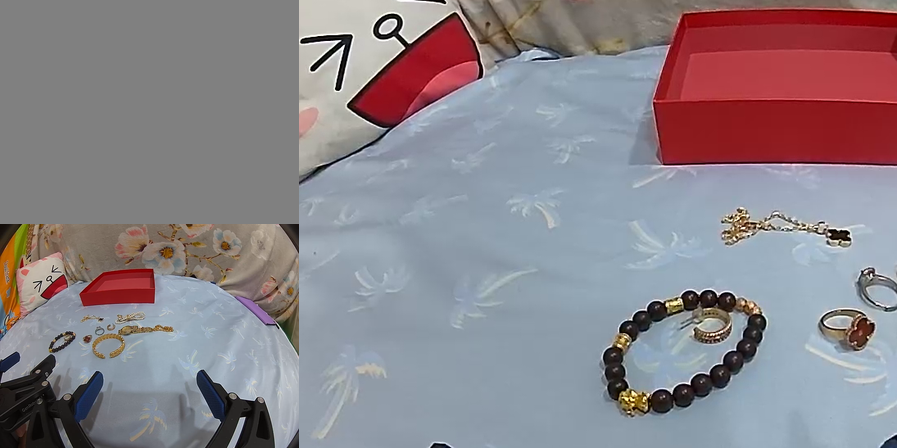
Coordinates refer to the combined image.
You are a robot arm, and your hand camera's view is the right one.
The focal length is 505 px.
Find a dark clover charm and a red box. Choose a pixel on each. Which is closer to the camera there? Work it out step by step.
Dark clover charm: at (791, 230), depth ~ 26.4 cm
Red box: at (826, 137), depth ~ 31.0 cm
Compare the depths: 26.4 < 31.0
Answer: dark clover charm
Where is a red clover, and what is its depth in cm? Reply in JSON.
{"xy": [849, 326], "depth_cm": 20.5}
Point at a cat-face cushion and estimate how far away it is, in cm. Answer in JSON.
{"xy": [338, 59], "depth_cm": 41.6}
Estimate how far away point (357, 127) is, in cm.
45.4
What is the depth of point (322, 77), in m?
0.409
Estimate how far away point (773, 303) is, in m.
0.220
